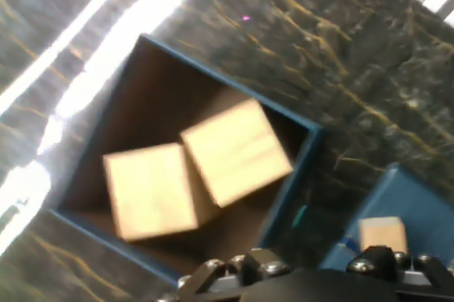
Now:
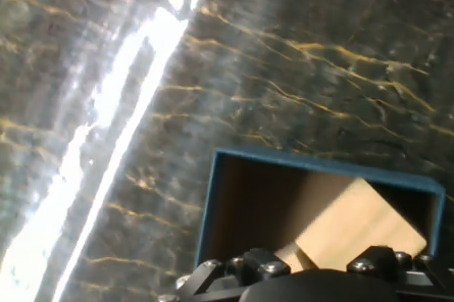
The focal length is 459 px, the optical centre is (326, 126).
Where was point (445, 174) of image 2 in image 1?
[336, 129]
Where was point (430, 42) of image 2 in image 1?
[360, 14]
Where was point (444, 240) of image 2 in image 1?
[316, 182]
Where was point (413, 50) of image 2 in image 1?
[345, 16]
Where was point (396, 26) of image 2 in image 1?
out of view
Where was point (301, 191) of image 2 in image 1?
[211, 103]
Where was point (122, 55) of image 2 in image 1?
out of view
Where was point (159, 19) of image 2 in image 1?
out of view
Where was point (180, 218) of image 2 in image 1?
hidden
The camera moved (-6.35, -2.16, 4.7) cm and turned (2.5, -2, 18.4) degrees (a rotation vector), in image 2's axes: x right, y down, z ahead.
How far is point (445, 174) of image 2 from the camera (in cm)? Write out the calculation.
In image 1: (336, 129)
Lens distortion: small
Corrected for the turn = (336, 129) rotated by (-2.5, 2, -18.4) degrees = (355, 143)
Disparity in x = 355 - 445 = -90 px
Pixels from centre = 355 - 326 = 29 px
Depth = (focal length × move right - pixels from centre × move ahead) / disparity = (459 × (-6.35) - 29 × 4.7) / (-90) = (-2914.65 - 136.3) / (-90) = -3050.95 / (-90) = 33.9 cm
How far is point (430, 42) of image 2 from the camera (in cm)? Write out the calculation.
In image 1: (360, 14)
Lens distortion: small
Corrected for the turn = (360, 14) rotated by (-2.5, 2, -18.4) degrees = (342, 27)
Disparity in x = 342 - 430 = -88 px
Pixels from centre = 342 - 326 = 16 px
Depth = (focal length × move right - pixels from centre × move ahead) / disparity = (459 × (-6.35) - 16 × 4.7) / (-88) = (-2914.65 - 75.2) / (-88) = -2989.85 / (-88) = 34.0 cm
